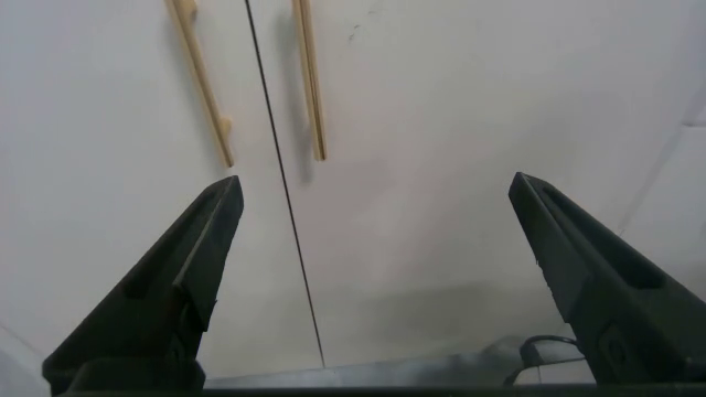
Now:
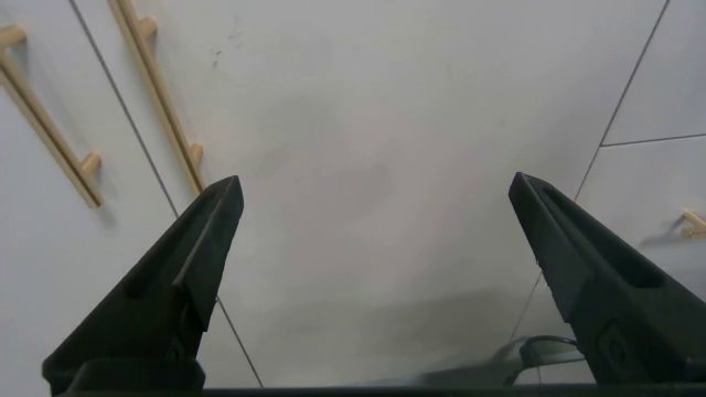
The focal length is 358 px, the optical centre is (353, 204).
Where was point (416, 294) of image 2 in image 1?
[480, 270]
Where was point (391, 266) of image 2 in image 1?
[464, 239]
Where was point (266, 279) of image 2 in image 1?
[348, 250]
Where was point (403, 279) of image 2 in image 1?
[472, 253]
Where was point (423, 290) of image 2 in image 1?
[487, 265]
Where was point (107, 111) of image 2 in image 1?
[247, 79]
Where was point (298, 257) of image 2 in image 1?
[383, 228]
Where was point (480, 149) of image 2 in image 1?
[566, 125]
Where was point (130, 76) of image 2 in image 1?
[276, 45]
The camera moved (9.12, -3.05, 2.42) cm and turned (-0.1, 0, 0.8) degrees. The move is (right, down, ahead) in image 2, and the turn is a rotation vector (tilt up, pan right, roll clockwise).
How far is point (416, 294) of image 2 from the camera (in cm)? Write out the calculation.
Match in image 1: (480, 270)
Lens distortion: small
With the camera's turn undone = (480, 270) rotated by (0.1, 0, -0.8) degrees = (481, 268)
Parallax in x = 481 - 416 = 65 px
Pixels from centre = 481 - 353 = 128 px
Depth = (focal length * move right - pixels from centre * move ahead) / parallax = (358 * 9.12 - 128 * 2.42) / 65 = (3264.96 - 309.76) / 65 = 2955.2 / 65 = 45.5 cm
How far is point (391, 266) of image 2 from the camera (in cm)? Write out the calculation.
Match in image 1: (464, 239)
Lens distortion: small
With the camera's turn undone = (464, 239) rotated by (0.1, 0, -0.8) degrees = (464, 237)
Parallax in x = 464 - 391 = 73 px
Pixels from centre = 464 - 353 = 111 px
Depth = (focal length * move right - pixels from centre * move ahead) / parallax = (358 * 9.12 - 111 * 2.42) / 73 = (3264.96 - 268.62) / 73 = 2996.34 / 73 = 41.0 cm
